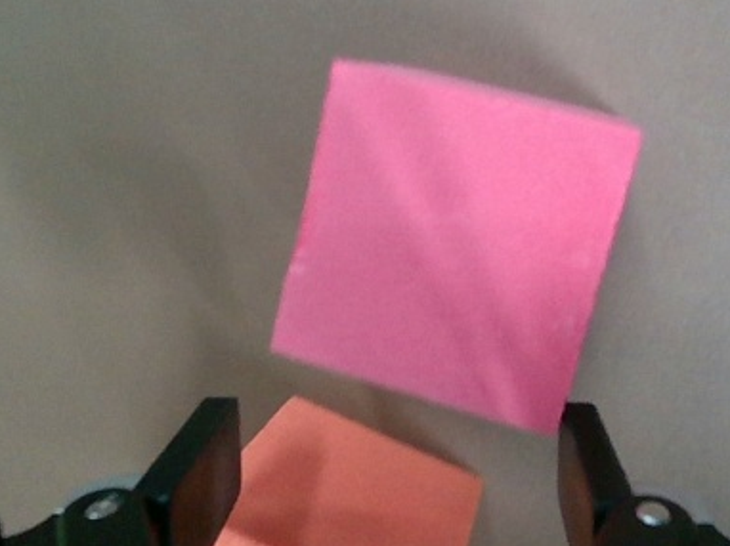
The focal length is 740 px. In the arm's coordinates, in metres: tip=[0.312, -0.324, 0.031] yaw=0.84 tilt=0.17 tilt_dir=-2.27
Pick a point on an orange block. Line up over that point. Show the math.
Orange block: pixel (348, 525)
Going straight down, the gripper lands at: (434, 385)
Gap right in the image ≈ -0.014 m
Gap up in the image ≈ -0.019 m
Image right, in the arm's axes = (cos(yaw), sin(yaw)) = (cos(0.84), sin(0.84)) = (0.667, 0.745)
Image up, in the arm's axes = (-sin(yaw), cos(yaw)) = (-0.745, 0.667)
Move = gap right × image right + gap up × image up = -0.014 × (0.667, 0.745) + (-0.019) × (-0.745, 0.667) = (0.005, -0.023) m
Goal = tip + move = (0.312, -0.324) + (0.005, -0.023) = (0.317, -0.347) m
Distance to move = √(0.005² + (-0.023)²) = 0.024 m
Lined up already (within 0.02 m)? 0.024 ≥ 0.02, so no
